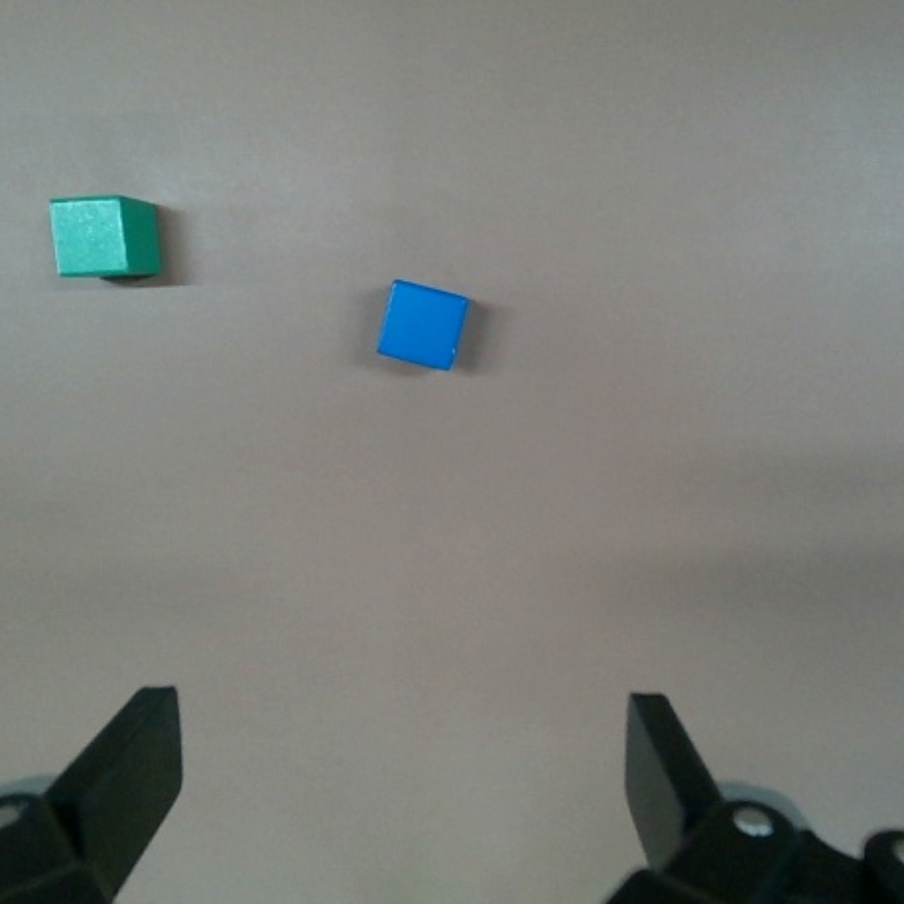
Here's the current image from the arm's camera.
> Please work out how wide the blue cube is. Roughly is fine.
Approximately 0.05 m
> the depth at the blue cube? Roughly is fine.
Approximately 0.48 m
